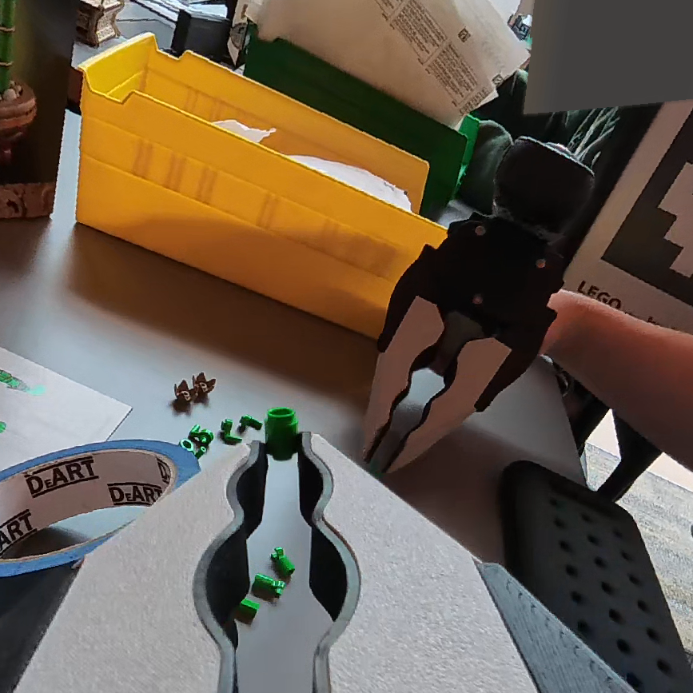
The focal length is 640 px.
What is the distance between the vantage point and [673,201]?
631mm

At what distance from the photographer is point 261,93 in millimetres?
652

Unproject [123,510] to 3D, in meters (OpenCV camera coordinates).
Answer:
(-0.102, 0.076, 0.274)

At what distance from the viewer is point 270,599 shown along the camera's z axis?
0.266 meters

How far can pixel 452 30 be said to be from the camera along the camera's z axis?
78.5cm

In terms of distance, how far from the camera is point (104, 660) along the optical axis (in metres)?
0.071

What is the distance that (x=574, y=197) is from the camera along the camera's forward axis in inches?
13.48

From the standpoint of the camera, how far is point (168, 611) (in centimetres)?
8.0

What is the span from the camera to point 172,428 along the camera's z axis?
0.341m

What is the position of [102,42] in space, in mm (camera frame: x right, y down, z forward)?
(-328, -375, 938)

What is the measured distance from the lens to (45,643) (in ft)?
0.238

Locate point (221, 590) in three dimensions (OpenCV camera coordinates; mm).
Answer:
(-20, 39, 94)
